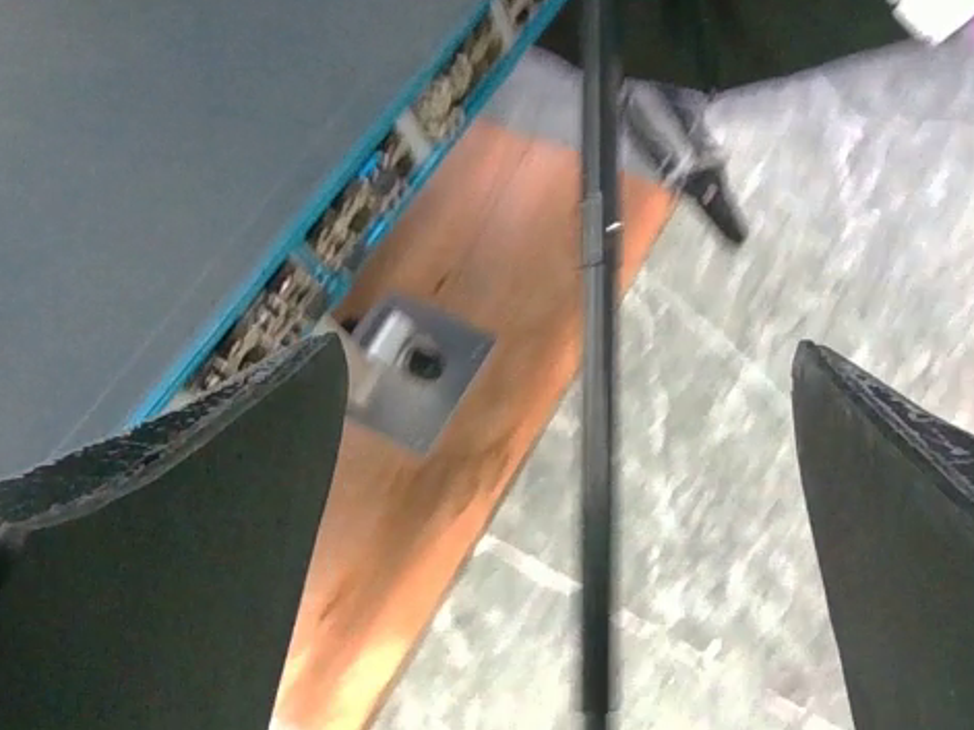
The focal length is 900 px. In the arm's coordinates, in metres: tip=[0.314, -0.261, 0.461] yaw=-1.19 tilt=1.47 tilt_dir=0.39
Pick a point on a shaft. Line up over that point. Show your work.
Shaft: at (596, 271)
Going straight down, the gripper lands at: (701, 704)
Error right in the picture ≈ 0.002 m
Error up in the picture ≈ 0.028 m
Picture right, in the arm's axes = (cos(yaw), sin(yaw)) = (cos(-1.19), sin(-1.19)) = (0.372, -0.928)
Picture up, in the arm's axes = (-sin(yaw), cos(yaw)) = (0.928, 0.372)
Move = error right * picture right + error up * picture up = 0.002 * (0.372, -0.928) + 0.028 * (0.928, 0.372) = (0.027, 0.009) m
Target = tip + move = (0.314, -0.261) + (0.027, 0.009) = (0.341, -0.252) m
Length of the move = sqrt(0.027^2 + 0.009^2) = 0.028 m
Lined up before moving (within 0.02 m)? 0.028 >= 0.02, so no
